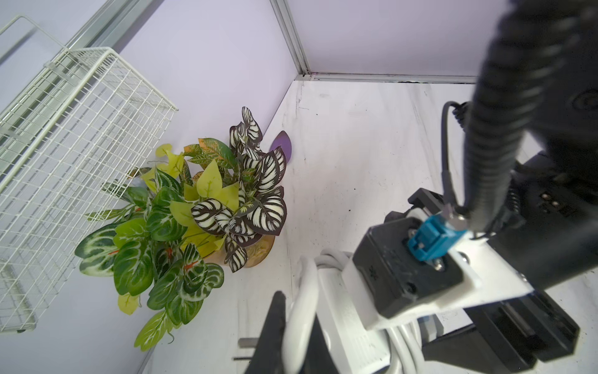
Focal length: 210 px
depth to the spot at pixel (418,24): 479 millimeters
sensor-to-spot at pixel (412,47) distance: 526 millimeters
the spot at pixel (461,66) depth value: 510 millimeters
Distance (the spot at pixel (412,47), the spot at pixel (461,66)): 125 millimeters
